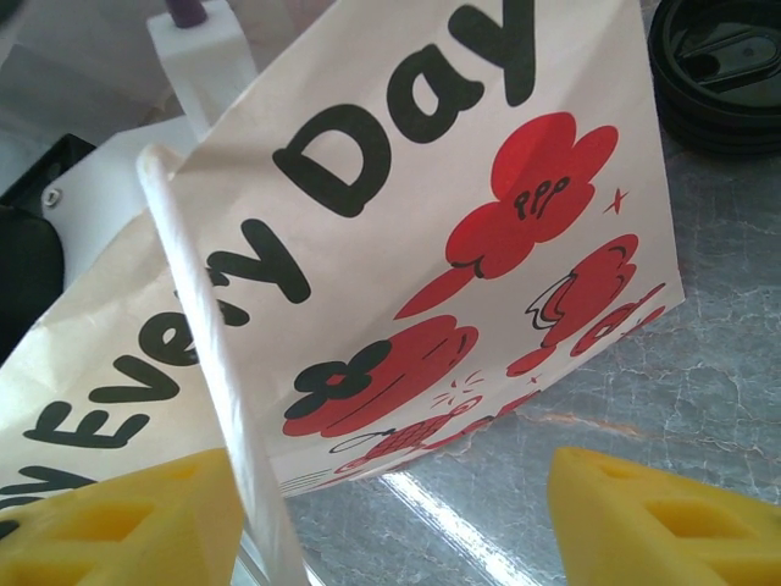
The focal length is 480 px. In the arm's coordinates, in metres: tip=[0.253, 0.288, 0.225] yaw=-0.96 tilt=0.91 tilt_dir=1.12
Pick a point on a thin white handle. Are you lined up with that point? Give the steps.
Thin white handle: pixel (214, 366)
Where the gripper would land, going straight down: (397, 468)
Gap right in the image: about -0.006 m
Gap up in the image: about 0.015 m
Image right, in the arm's axes = (cos(yaw), sin(yaw)) = (cos(-0.96), sin(-0.96)) = (0.574, -0.819)
Image up, in the arm's axes = (-sin(yaw), cos(yaw)) = (0.819, 0.574)
Move = gap right * image right + gap up * image up = -0.006 * (0.574, -0.819) + 0.015 * (0.819, 0.574) = (0.009, 0.014) m
Goal = tip + move = (0.253, 0.288) + (0.009, 0.014) = (0.262, 0.302) m
Length of the move = sqrt(0.009^2 + 0.014^2) = 0.017 m
Lined up (within 0.02 m)? 0.017 < 0.02, so yes
